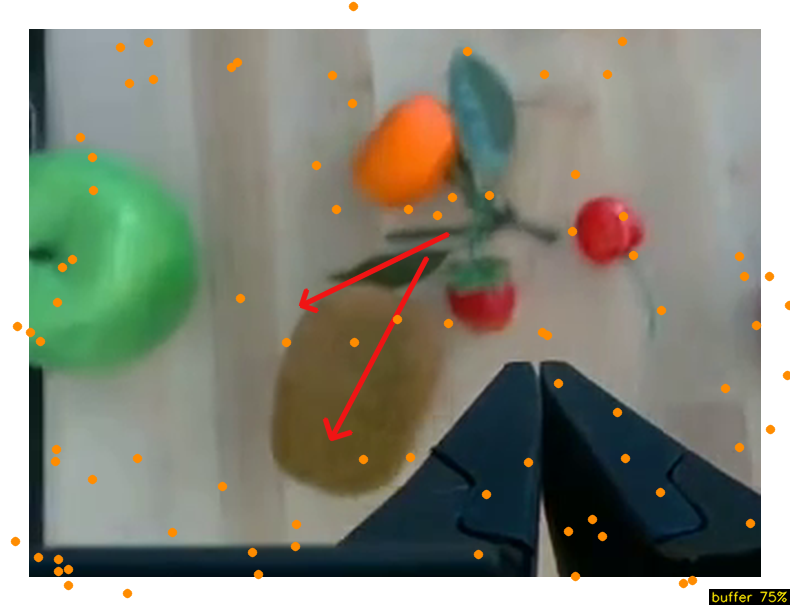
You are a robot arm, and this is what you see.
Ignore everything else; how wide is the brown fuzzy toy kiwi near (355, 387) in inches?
2.0 inches

